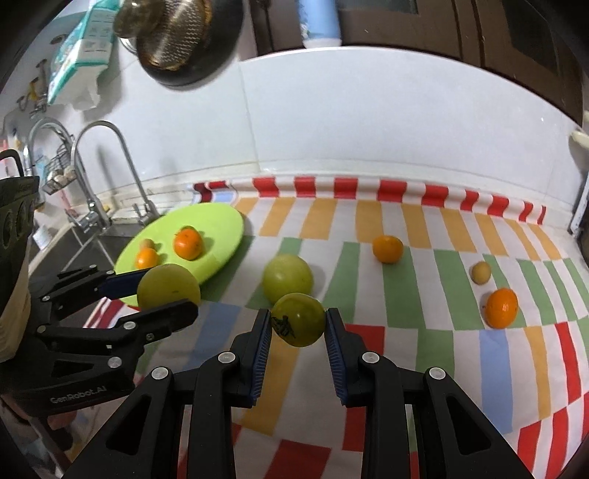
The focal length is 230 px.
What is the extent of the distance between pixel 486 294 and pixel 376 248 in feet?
0.47

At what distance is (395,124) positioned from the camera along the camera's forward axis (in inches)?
10.79

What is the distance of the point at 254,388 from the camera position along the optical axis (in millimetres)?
68

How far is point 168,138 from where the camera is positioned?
36.7 centimetres

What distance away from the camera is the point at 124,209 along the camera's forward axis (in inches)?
19.98

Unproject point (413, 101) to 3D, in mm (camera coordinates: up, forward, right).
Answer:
(219, 241, 166)

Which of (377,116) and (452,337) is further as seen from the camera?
(377,116)

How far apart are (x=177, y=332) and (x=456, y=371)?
0.876ft

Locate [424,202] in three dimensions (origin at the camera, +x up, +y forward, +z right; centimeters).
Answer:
(8.3, 31.9, 20.4)

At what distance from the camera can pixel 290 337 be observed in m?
0.11

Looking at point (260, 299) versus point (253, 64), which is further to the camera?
point (253, 64)

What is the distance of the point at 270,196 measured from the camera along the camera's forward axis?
38.8cm

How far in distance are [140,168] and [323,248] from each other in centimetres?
49.3

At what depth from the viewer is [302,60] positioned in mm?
238

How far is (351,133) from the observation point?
0.30 meters

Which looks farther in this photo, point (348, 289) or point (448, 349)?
point (348, 289)

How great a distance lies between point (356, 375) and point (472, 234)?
30.7cm

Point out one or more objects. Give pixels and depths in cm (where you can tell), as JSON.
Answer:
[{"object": "small tan fruit", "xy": [480, 272], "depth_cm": 19.0}, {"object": "metal strainer", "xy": [176, 33]}, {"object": "smaller green fruit", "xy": [299, 318], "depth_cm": 10.6}]
